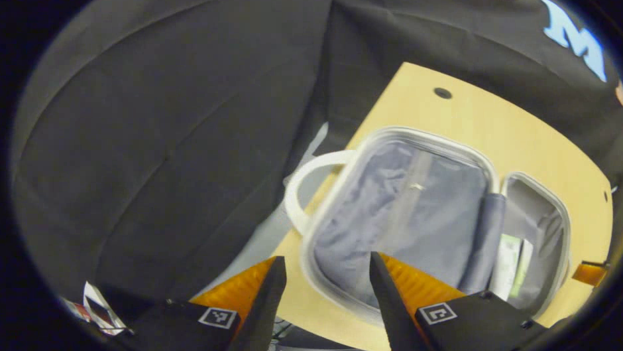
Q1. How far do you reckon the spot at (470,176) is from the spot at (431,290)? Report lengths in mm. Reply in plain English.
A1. distance from the spot at (470,176) to the spot at (431,290) is roughly 265 mm

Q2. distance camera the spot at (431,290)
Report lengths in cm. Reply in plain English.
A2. The estimated depth of the spot at (431,290) from the camera is 8.1 cm.

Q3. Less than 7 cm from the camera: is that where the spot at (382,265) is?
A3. no

